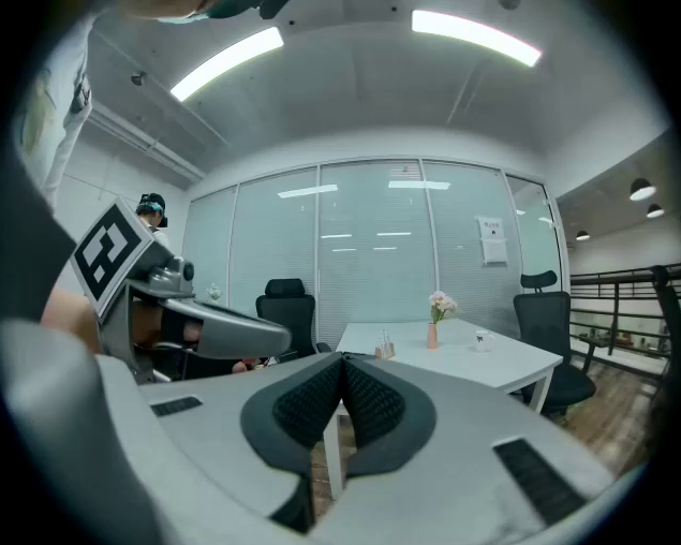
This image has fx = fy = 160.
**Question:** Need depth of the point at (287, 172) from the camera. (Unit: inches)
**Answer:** About 66.9 in

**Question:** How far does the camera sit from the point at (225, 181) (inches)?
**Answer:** About 74.7 in

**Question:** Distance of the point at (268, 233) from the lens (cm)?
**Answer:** About 168.2 cm

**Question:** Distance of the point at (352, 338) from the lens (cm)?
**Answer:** About 102.3 cm

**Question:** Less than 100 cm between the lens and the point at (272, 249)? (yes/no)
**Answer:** No

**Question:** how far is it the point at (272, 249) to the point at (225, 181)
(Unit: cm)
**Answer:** About 146.1 cm

